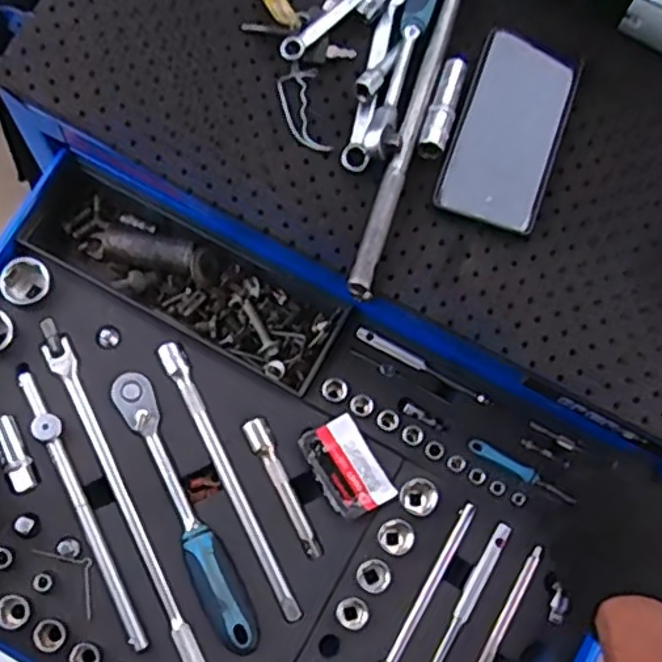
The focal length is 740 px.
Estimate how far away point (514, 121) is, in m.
0.575
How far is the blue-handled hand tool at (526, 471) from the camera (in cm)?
60.9
